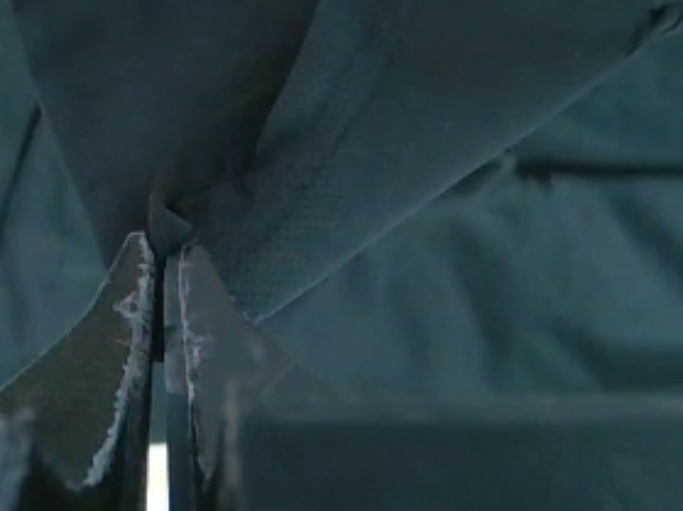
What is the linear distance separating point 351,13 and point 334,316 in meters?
0.134

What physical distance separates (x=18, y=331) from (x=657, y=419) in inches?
12.78

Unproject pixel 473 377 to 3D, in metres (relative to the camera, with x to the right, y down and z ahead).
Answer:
(0.049, 0.045, 0.384)

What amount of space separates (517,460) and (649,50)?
0.334m

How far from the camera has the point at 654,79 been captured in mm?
353

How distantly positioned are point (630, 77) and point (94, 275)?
0.200 m

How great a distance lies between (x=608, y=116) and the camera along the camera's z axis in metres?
0.354

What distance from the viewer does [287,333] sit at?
0.359 metres

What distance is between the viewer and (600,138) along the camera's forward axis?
1.176 ft

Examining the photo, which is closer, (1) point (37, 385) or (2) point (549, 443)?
(2) point (549, 443)

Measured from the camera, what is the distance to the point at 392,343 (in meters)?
0.372

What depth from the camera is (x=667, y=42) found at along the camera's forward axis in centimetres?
34.6

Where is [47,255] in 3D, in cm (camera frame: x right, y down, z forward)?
(-10.2, 0.0, 32.6)

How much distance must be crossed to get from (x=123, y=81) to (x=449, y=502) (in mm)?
259

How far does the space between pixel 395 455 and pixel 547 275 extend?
354 millimetres

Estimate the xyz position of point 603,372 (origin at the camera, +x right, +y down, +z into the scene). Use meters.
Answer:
(0.100, 0.044, 0.401)

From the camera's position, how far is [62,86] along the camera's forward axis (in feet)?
0.920

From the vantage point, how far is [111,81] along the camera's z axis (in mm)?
278

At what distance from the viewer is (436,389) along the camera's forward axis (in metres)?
0.382
